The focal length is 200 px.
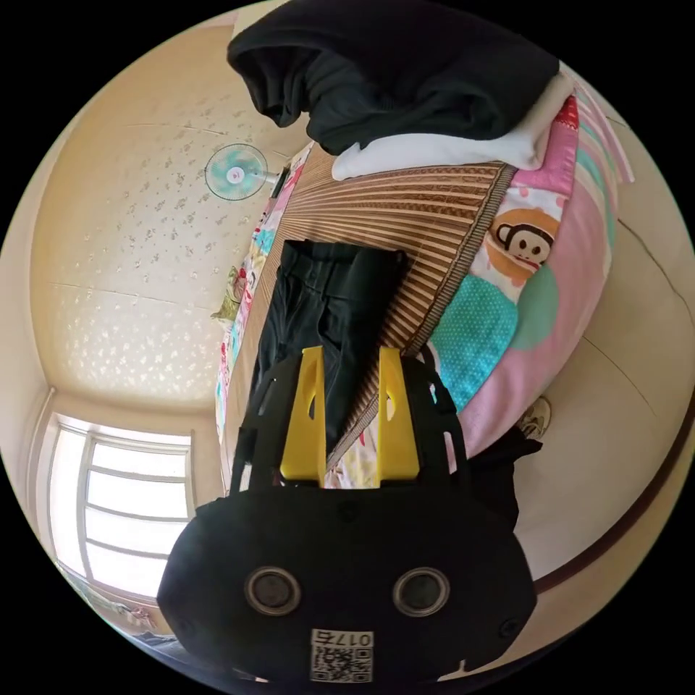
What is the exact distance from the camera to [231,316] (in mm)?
1231

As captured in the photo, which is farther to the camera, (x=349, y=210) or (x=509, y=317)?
(x=349, y=210)

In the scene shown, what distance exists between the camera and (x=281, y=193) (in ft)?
2.703

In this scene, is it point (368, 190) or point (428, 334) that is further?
point (368, 190)

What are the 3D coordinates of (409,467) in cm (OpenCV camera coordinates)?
(2.1, 3.7, 6.0)

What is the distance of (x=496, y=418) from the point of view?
0.116 metres

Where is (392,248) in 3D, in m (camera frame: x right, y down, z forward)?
(0.046, -0.106, 0.182)

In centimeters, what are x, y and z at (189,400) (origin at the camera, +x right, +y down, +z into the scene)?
(-162.5, 46.4, 170.3)

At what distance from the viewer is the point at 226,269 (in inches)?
49.56

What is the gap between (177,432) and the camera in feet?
5.082

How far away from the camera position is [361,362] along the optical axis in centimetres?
19.0

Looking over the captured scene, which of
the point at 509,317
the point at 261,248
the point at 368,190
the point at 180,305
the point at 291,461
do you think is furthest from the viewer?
the point at 180,305

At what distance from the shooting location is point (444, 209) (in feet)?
0.431

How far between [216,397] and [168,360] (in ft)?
1.862

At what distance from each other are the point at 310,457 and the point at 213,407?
2.389 metres

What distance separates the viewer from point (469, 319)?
0.386ft

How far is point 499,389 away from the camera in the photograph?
11.0 cm

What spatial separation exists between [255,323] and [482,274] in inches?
28.16

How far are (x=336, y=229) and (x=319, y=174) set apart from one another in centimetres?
31.7

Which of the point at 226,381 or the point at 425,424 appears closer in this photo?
the point at 425,424

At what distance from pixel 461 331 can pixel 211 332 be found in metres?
1.809

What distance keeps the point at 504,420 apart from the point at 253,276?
3.563ft

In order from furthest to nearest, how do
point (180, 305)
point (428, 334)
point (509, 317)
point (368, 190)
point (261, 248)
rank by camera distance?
1. point (180, 305)
2. point (261, 248)
3. point (368, 190)
4. point (428, 334)
5. point (509, 317)
